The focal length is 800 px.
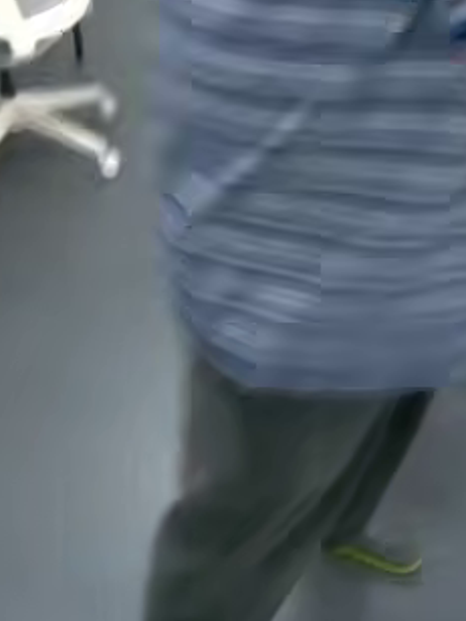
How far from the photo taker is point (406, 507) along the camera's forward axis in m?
1.562

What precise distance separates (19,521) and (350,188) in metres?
1.202

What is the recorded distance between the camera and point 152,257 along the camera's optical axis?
217.1 centimetres

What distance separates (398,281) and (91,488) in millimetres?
1147

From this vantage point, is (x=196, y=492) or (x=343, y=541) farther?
(x=343, y=541)

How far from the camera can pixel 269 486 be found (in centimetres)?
70.1

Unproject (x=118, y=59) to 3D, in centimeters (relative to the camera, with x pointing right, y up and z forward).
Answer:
(-45.3, 99.7, 319.4)

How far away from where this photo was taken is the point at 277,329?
22.71 inches

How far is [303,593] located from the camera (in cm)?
141.5

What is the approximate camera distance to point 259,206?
52.9 centimetres

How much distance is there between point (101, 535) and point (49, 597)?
148mm

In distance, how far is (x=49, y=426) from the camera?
1.687m

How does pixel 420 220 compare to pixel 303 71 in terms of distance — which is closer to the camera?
pixel 303 71

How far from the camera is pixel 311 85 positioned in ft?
1.519

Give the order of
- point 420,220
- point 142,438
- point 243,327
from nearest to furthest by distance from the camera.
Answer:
point 420,220 < point 243,327 < point 142,438

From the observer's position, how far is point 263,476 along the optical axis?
0.693 m

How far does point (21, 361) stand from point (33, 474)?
0.340 meters

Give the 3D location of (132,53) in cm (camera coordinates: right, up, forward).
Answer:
(-40.5, 104.1, 325.4)

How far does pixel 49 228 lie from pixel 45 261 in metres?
0.157

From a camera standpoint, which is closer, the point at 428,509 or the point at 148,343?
the point at 428,509

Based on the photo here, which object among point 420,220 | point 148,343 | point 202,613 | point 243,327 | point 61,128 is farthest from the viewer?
point 61,128

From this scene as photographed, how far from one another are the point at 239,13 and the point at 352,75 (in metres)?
0.074

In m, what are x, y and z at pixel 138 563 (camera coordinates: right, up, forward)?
(-0.170, -0.458, 1.433)
